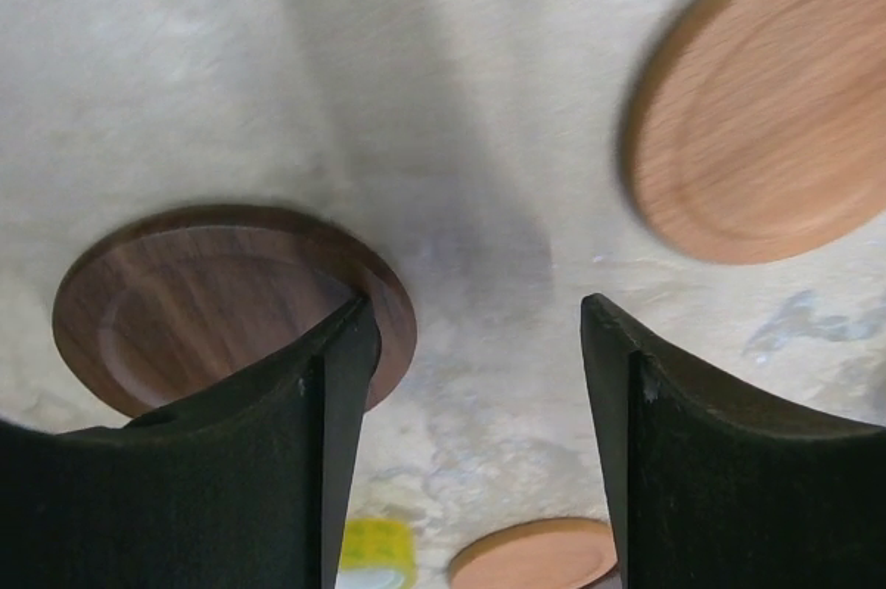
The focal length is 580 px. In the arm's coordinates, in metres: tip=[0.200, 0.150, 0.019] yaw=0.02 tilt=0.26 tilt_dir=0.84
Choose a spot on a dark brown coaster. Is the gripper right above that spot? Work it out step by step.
Dark brown coaster: at (187, 295)
Spot straight below the gripper: (469, 272)
Offset right in the picture ≈ -0.070 m
Offset up in the picture ≈ 0.008 m (measured in the arm's xy plane; from this camera angle, the point appears below the landing spot)
Picture right, in the arm's axes = (cos(yaw), sin(yaw)) = (cos(0.02), sin(0.02)) = (1.000, 0.020)
Picture up, in the arm's axes = (-sin(yaw), cos(yaw)) = (-0.020, 1.000)
Move = offset right × picture right + offset up × picture up = -0.070 × (1.000, 0.020) + 0.008 × (-0.020, 1.000) = (-0.070, 0.007) m
Target = tip + move = (0.200, 0.150) + (-0.070, 0.007) = (0.130, 0.157) m
Distance to move = √((-0.070)² + 0.007²) = 0.070 m
Lined up (within 0.02 m)? 0.070 ≥ 0.02, so no
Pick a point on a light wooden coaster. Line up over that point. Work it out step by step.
Light wooden coaster: at (787, 114)
Spot straight below the gripper: (469, 272)
Offset right in the picture ≈ 0.076 m
Offset up in the picture ≈ 0.044 m
Picture right, in the arm's axes = (cos(yaw), sin(yaw)) = (cos(0.02), sin(0.02)) = (1.000, 0.020)
Picture up, in the arm's axes = (-sin(yaw), cos(yaw)) = (-0.020, 1.000)
Move = offset right × picture right + offset up × picture up = 0.076 × (1.000, 0.020) + 0.044 × (-0.020, 1.000) = (0.075, 0.046) m
Target = tip + move = (0.200, 0.150) + (0.075, 0.046) = (0.275, 0.196) m
Distance to move = √(0.075² + 0.046²) = 0.088 m
Already lined up (within 0.02 m)? 0.088 ≥ 0.02, so no
